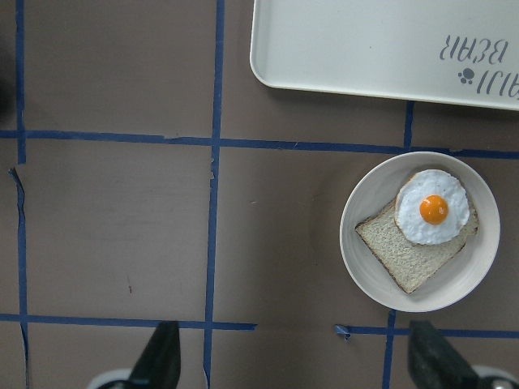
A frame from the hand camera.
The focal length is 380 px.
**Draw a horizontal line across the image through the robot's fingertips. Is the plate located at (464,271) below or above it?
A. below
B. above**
B

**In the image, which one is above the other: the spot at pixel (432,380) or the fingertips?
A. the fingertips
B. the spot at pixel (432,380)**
A

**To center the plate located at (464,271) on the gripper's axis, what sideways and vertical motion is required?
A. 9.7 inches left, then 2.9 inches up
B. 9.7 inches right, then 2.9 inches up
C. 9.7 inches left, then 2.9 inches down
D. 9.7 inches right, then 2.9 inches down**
D

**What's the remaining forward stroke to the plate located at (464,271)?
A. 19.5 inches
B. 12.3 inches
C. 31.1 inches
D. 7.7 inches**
B

